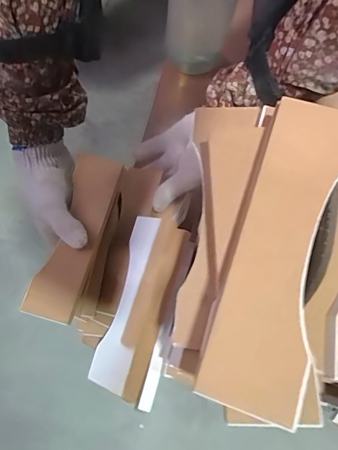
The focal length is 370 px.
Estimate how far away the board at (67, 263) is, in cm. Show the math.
Edge pixels: (114, 161), (51, 321)
True span: about 19.0 cm
Apparent span = sqrt((114 - 51)^2 + (321 - 161)^2) = 172 px
Distance = focal length * true span / apparent span = 370 * 19.0 / 172 = 40.9 cm
